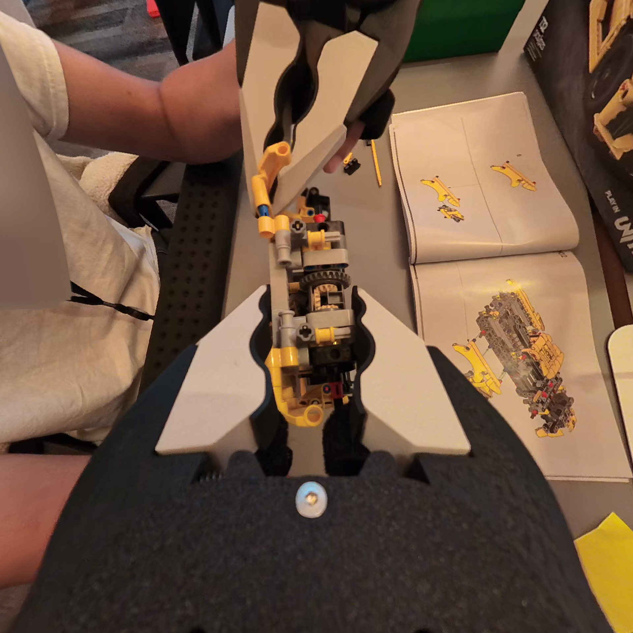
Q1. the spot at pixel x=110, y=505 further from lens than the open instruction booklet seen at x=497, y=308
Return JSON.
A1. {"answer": false}

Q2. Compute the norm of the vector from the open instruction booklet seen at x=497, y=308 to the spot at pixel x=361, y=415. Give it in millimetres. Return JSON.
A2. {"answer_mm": 334}

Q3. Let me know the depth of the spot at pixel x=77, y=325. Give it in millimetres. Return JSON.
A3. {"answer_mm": 333}

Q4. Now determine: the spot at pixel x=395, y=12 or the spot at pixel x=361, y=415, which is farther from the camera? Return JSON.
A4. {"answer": "spot at pixel x=395, y=12"}

